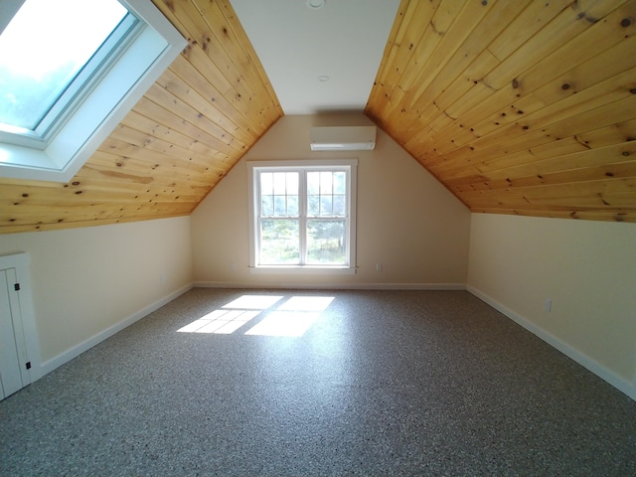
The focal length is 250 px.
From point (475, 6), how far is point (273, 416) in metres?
2.55

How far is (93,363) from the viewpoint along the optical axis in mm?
2137

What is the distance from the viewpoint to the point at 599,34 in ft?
3.48

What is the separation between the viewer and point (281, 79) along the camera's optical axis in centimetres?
252

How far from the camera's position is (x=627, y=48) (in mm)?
1039

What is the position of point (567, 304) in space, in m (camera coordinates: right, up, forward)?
(2.23, -0.59, 2.27)

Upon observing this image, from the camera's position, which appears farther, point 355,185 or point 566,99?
point 355,185

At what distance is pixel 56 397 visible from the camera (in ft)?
5.73

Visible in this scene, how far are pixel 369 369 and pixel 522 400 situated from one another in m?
1.02

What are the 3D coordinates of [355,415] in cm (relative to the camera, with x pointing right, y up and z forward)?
(23, -112, 160)

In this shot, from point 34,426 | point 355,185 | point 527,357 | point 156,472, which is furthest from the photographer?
point 355,185

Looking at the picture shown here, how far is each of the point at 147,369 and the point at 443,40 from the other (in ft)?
10.4

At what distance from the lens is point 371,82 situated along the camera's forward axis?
2.59 meters

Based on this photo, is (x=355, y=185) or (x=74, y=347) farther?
(x=355, y=185)

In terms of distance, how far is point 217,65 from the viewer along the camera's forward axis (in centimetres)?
187

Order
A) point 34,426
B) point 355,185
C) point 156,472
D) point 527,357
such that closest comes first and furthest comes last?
point 156,472
point 34,426
point 527,357
point 355,185

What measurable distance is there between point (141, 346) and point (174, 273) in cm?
139

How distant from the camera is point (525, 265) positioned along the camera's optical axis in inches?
109

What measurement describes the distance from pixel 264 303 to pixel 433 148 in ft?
9.49

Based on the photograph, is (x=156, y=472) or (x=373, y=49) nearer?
(x=156, y=472)

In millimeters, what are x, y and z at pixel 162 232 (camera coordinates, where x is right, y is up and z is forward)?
(-2065, 86, 3377)

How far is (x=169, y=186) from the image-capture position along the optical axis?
286 centimetres

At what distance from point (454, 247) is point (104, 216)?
437 centimetres
